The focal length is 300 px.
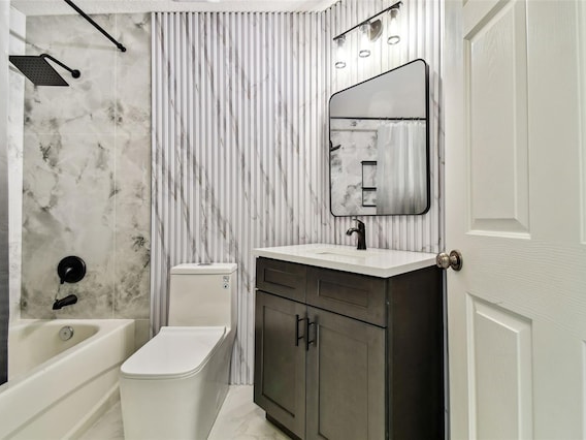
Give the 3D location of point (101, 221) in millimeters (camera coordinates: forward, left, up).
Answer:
(2197, 1353, -11)

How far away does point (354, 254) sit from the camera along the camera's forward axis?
1.62m

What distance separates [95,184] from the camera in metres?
2.20

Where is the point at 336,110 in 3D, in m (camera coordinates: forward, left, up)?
(1.96, -0.29, 0.72)

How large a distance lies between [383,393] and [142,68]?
2.47 m

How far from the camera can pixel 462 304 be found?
2.87 ft

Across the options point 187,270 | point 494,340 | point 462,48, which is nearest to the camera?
point 494,340

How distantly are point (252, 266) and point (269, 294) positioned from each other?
1.70 ft

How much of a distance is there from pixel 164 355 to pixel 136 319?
79 cm

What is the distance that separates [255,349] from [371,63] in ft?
5.98

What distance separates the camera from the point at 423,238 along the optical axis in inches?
61.4

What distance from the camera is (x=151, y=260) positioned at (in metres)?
2.17

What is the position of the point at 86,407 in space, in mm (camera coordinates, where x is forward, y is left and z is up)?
(1694, 1125, -1023)

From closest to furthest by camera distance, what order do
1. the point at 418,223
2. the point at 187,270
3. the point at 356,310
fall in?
the point at 356,310
the point at 418,223
the point at 187,270

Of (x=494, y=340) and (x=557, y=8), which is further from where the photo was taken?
(x=494, y=340)

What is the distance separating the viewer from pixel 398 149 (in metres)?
1.66

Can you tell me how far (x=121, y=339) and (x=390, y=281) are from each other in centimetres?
182

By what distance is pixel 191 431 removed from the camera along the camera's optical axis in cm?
141

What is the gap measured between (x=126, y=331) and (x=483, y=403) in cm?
209

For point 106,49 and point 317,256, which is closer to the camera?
point 317,256

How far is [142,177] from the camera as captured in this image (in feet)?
7.17

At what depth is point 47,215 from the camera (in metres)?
2.20

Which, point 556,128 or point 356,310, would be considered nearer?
point 556,128
